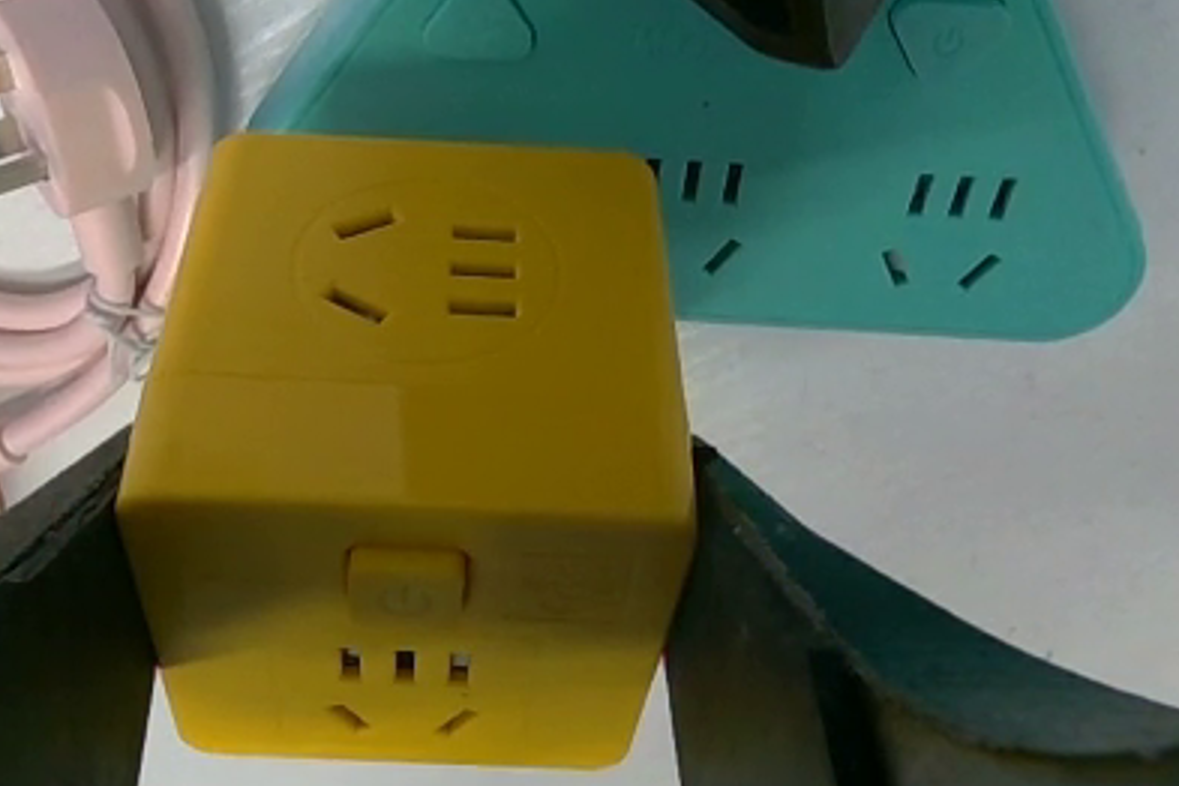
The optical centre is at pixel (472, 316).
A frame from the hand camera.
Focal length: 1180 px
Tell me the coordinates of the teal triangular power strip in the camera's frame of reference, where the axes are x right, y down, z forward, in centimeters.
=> (7.0, -2.0, 17.9)
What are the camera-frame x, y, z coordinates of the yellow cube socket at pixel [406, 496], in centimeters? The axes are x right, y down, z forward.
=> (-0.7, 1.8, 11.6)
